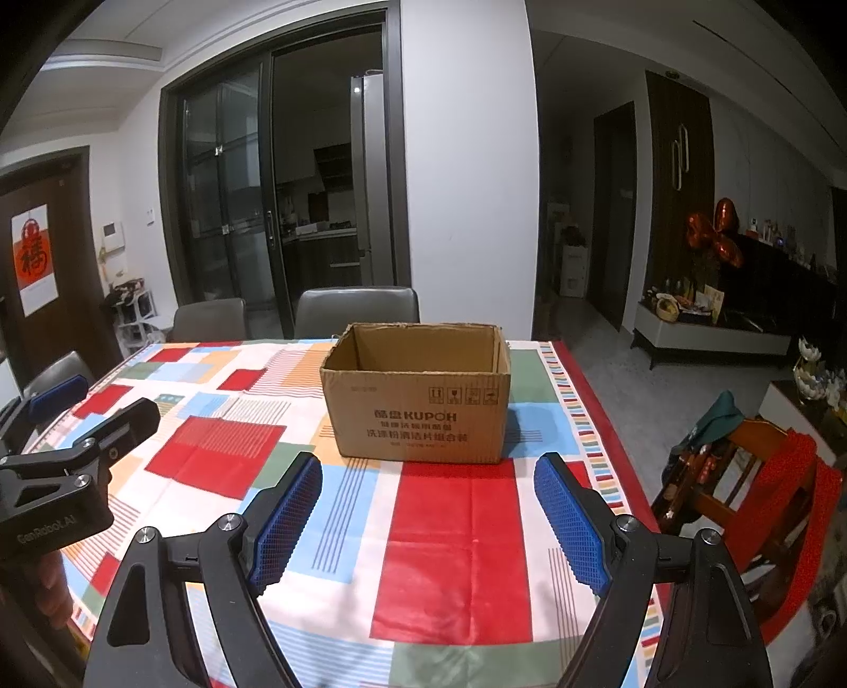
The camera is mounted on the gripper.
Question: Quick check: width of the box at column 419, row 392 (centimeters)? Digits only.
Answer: 22.8

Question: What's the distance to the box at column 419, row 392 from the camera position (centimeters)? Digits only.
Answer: 38.1

